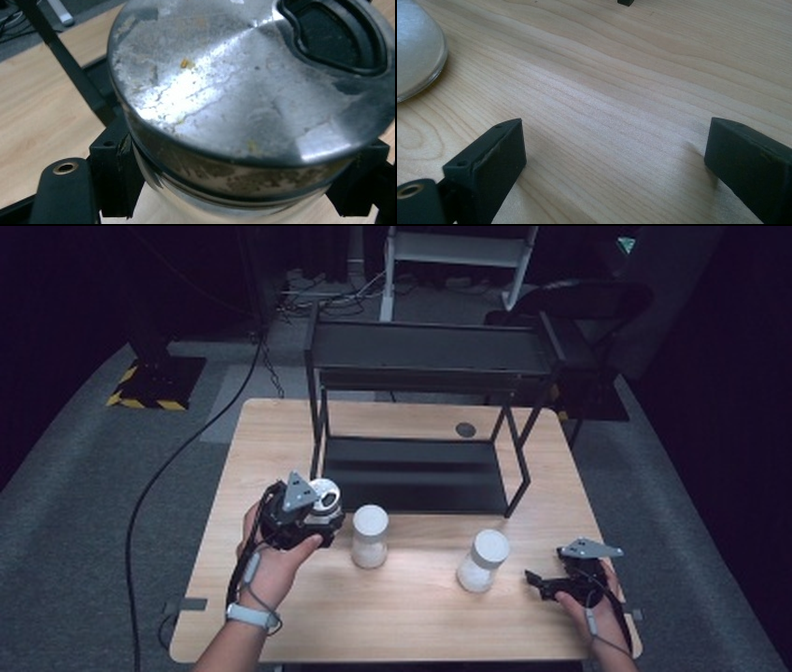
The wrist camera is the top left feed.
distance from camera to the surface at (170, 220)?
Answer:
229 millimetres
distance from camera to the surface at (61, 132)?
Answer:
293 millimetres
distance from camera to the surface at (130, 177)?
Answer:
83 millimetres
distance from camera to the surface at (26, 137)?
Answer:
295 millimetres
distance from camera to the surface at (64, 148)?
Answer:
281 millimetres
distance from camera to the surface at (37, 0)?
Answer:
1912 millimetres
